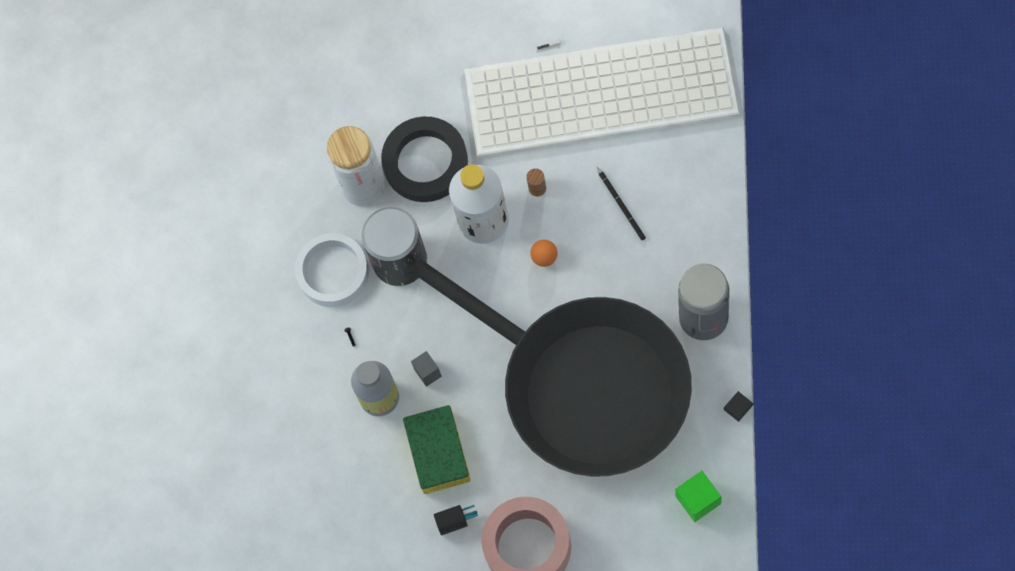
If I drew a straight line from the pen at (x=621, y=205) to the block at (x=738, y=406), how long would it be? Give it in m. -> 0.32 metres
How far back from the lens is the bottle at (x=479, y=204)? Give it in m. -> 2.96 metres
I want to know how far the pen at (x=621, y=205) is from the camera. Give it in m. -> 3.07 metres
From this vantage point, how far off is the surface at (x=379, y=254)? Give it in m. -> 2.97 metres
